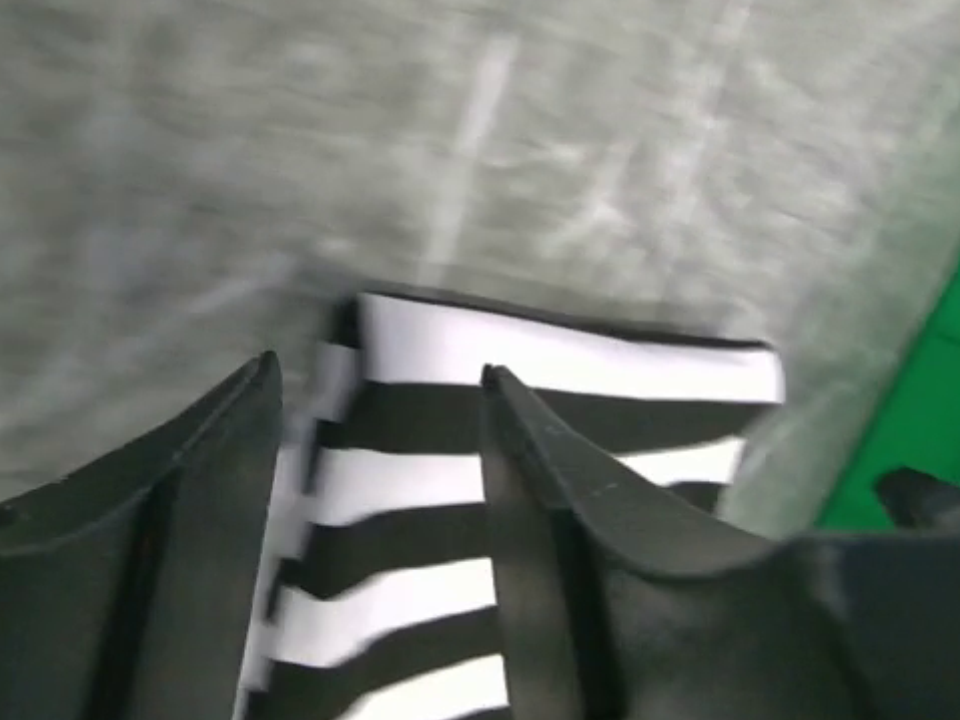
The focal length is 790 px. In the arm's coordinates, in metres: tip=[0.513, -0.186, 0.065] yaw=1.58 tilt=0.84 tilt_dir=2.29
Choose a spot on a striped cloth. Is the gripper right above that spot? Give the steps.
Striped cloth: at (375, 650)
Where the gripper would land: (265, 310)
Gap right in the image ~ 0.015 m
Gap up in the image ~ -0.096 m
Image right, in the arm's axes = (cos(yaw), sin(yaw)) = (cos(1.58), sin(1.58)) = (-0.009, 1.000)
Image up, in the arm's axes = (-sin(yaw), cos(yaw)) = (-1.000, -0.009)
Move = gap right * image right + gap up * image up = 0.015 * (-0.009, 1.000) + (-0.096) * (-1.000, -0.009) = (0.096, 0.016) m
Target = tip + move = (0.513, -0.186) + (0.096, 0.016) = (0.609, -0.170) m
Distance to move = sqrt(0.096**2 + 0.016**2) = 0.097 m
Lined up (within 0.02 m)? 0.097 >= 0.02, so no
